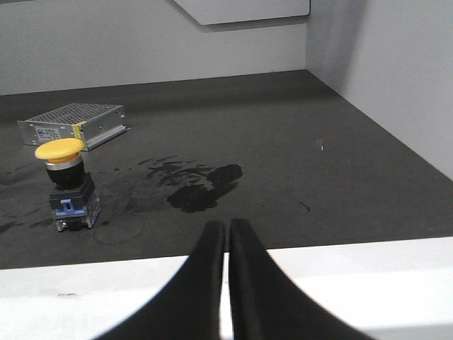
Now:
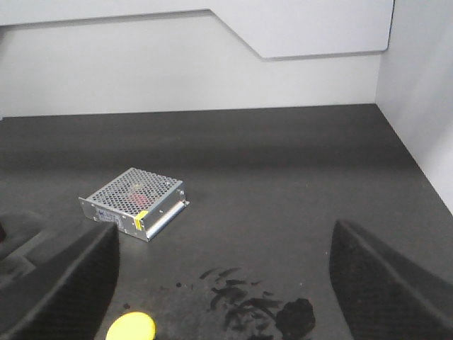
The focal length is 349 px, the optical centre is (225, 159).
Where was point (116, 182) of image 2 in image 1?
[56, 110]
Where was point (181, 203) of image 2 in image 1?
[122, 127]
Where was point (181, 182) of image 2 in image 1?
[121, 106]
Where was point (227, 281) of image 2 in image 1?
[164, 163]
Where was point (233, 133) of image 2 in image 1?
[176, 92]
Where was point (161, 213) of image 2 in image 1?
[102, 129]
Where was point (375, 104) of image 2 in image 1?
[306, 69]
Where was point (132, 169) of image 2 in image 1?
[73, 104]
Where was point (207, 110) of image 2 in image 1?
[152, 82]
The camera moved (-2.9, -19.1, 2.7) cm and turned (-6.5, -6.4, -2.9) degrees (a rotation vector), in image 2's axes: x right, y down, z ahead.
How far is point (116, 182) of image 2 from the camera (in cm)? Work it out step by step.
Match in image 1: (56, 110)
Lens distortion: small
Without the rotation = (56, 110) rotated by (6.5, 6.4, 2.9) degrees = (102, 65)
Shift in y = 65 − 182 = -117 px
Pixels from centre = 65 − 159 = -94 px
Depth = (focal length × move down − pixels from centre × move ahead) / shift = (349 × (-19.1) − (-94) × 2.7) / (-117) = (-6665.9 − (-253.8)) / (-117) = -6412.1 / (-117) = 54.8 cm
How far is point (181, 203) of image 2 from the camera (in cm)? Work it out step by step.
Match in image 1: (122, 127)
Lens distortion: small
Without the rotation = (122, 127) rotated by (6.5, 6.4, 2.9) degrees = (165, 84)
Shift in y = 84 − 203 = -119 px
Pixels from centre = 84 − 159 = -75 px
Depth = (focal length × move down − pixels from centre × move ahead) / shift = (349 × (-19.1) − (-75) × 2.7) / (-119) = (-6665.9 − (-202.5)) / (-119) = -6463.4 / (-119) = 54.3 cm
